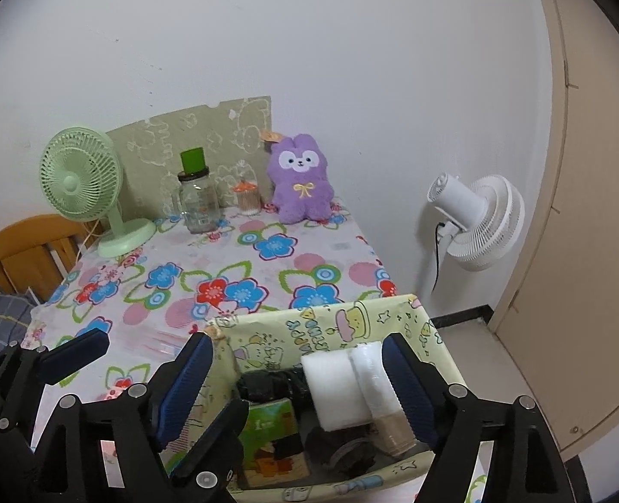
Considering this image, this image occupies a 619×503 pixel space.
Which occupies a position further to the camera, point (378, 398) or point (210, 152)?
point (210, 152)

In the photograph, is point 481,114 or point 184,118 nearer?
point 184,118

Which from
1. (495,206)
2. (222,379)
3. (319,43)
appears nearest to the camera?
(222,379)

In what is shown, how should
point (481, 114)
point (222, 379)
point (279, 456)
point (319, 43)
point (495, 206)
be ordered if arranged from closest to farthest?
point (279, 456) < point (222, 379) < point (319, 43) < point (495, 206) < point (481, 114)

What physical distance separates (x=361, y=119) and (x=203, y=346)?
673 mm

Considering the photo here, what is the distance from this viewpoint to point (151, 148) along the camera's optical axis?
0.564m

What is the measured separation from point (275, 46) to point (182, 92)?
25.0cm

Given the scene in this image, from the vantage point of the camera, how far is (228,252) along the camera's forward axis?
1.622 feet

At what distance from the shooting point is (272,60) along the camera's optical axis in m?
0.511

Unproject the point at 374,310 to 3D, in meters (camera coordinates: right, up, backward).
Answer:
(0.059, -0.053, -0.232)

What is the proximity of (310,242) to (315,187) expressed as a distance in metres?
0.135

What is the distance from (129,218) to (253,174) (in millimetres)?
393

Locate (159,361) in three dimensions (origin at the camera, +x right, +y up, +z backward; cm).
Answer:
(-19.0, -13.9, -27.7)

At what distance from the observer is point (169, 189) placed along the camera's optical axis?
2.077 ft

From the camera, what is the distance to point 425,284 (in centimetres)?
96.8

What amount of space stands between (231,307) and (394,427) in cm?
27.9

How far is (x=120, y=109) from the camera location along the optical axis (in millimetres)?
484

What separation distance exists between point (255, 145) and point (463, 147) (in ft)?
2.053

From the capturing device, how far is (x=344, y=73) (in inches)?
21.72

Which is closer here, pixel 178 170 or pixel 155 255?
pixel 155 255

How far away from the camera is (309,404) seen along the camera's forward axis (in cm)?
21.2

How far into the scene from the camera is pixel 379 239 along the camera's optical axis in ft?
2.708

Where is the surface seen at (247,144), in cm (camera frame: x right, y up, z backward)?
(-15.3, 27.0, -61.5)
